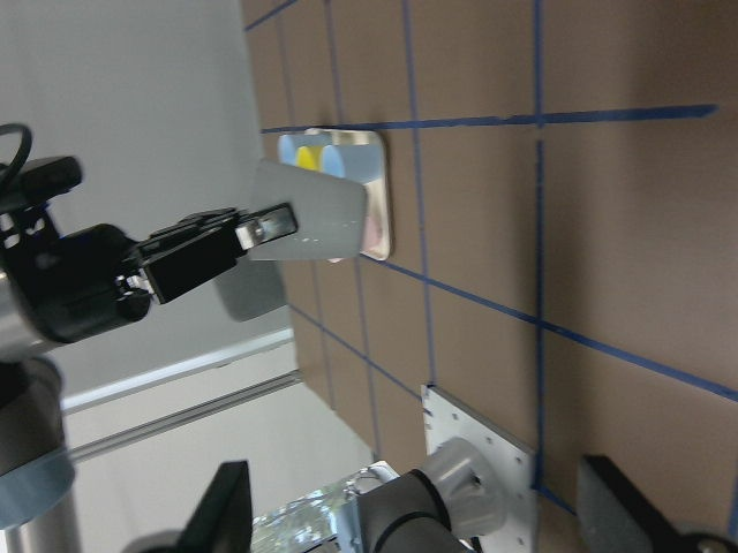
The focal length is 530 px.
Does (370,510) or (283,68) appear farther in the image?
(283,68)

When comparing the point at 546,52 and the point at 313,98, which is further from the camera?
the point at 313,98

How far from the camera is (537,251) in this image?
61.5 centimetres

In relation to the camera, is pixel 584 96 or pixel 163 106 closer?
pixel 584 96

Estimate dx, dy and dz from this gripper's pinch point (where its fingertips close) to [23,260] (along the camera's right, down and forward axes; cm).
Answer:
(-23.0, -6.8, 17.1)

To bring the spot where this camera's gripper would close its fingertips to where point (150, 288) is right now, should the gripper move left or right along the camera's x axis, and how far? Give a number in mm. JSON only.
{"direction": "left", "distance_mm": 143}

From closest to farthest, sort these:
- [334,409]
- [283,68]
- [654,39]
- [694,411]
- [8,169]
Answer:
1. [8,169]
2. [654,39]
3. [694,411]
4. [283,68]
5. [334,409]

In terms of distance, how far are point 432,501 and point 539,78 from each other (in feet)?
1.838

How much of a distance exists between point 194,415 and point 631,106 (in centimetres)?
136.4

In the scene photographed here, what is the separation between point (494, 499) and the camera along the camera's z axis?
769 millimetres

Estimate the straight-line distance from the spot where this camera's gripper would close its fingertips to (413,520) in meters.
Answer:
0.608

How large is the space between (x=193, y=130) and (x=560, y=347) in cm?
170.3

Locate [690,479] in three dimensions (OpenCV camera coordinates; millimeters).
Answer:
(305, 201, 514)

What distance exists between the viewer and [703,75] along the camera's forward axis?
0.410m

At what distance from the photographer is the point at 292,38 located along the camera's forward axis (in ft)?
3.438

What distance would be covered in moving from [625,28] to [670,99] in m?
0.076

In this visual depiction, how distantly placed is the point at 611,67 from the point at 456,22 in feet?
0.754

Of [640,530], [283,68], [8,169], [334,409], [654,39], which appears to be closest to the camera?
[640,530]

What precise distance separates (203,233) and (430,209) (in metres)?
0.500

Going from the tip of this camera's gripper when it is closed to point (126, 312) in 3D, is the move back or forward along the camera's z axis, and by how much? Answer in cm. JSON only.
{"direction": "forward", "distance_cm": 18.6}

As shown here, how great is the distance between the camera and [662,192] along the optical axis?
1.526ft

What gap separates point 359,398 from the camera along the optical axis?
4.062ft

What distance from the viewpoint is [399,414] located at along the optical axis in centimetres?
106.3

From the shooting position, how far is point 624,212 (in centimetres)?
50.3

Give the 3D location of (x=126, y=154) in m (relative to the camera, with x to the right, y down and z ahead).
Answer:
(-0.878, -0.417, 1.875)

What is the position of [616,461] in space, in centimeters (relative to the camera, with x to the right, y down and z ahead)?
(26.8, 21.0, 59.2)

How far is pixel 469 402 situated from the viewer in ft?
2.712
